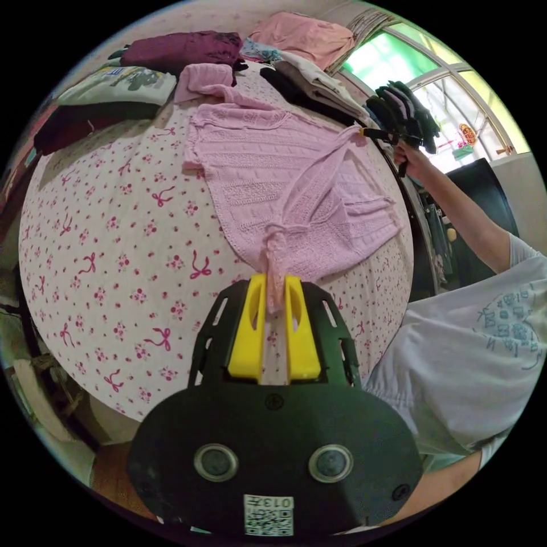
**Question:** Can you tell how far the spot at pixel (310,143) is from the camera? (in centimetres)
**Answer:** ~28.2cm.

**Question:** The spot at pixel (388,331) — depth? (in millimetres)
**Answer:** ~321mm.

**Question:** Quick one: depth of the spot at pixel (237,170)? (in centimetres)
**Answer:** ~19.8cm.

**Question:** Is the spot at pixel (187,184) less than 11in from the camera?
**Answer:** Yes.

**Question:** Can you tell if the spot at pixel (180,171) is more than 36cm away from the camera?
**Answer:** No.

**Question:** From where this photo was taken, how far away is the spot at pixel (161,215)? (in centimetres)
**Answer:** ~14.9cm.

